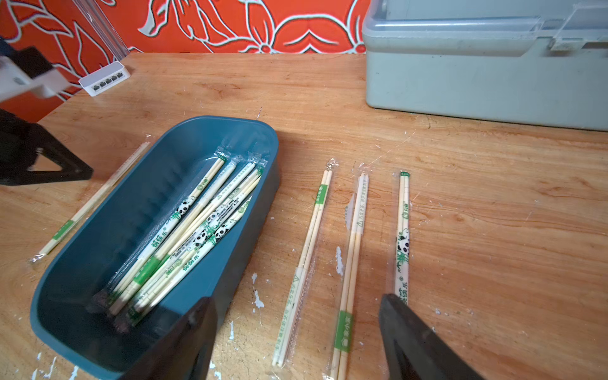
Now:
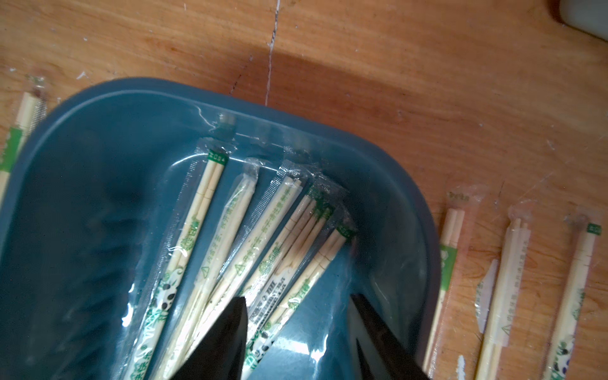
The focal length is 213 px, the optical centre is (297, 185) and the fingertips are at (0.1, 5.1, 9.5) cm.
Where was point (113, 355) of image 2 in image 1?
[147, 236]
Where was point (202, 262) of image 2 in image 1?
[205, 195]
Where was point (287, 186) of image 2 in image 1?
[248, 165]
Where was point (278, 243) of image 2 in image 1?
[239, 187]
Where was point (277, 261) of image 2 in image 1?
[237, 193]
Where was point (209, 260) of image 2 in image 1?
[208, 194]
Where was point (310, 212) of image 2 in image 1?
[256, 174]
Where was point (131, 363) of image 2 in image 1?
[155, 236]
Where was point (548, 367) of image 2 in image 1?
[396, 251]
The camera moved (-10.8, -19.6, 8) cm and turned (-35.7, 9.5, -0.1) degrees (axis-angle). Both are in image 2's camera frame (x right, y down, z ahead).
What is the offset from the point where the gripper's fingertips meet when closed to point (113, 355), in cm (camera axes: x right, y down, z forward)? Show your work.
In image 1: (147, 236)
Lens distortion: small
With the camera's turn undone = (147, 236) rotated by (35.7, -9.5, 0.1) degrees = (76, 94)
Parallax in y = 94 - 355 = -261 px
Pixels from centre = 94 - 185 = -91 px
Depth = (focal length * move down - pixels from centre * move ahead) / parallax = (213 * (-19.6) - (-91) * 8) / (-261) = (-4174.8 - (-728)) / (-261) = -3446.8 / (-261) = 13.2 cm
Right of the camera ≈ -11.5 cm
Down from the camera ≈ 9.8 cm
Offset = (right, down, depth) - fingertips = (-11.5, 9.8, 13.2) - (0.1, 5.1, 9.5) = (-11.6, 4.7, 3.7) cm
If I closed now, would that point be between the fingertips? no
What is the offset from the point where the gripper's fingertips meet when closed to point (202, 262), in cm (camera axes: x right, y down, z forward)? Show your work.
In image 1: (205, 195)
Lens distortion: small
With the camera's turn undone = (205, 195) rotated by (35.7, -9.5, 0.1) degrees = (134, 39)
Parallax in y = 39 - 262 = -223 px
Pixels from centre = 39 - 185 = -146 px
Depth = (focal length * move down - pixels from centre * move ahead) / parallax = (213 * (-19.6) - (-146) * 8) / (-223) = (-4174.8 - (-1168)) / (-223) = -3006.8 / (-223) = 13.5 cm
Right of the camera ≈ -6.0 cm
Down from the camera ≈ 4.6 cm
Offset = (right, down, depth) - fingertips = (-6.0, 4.6, 13.5) - (0.1, 5.1, 9.5) = (-6.1, -0.5, 4.0) cm
If I closed now, would that point be between the fingertips? no
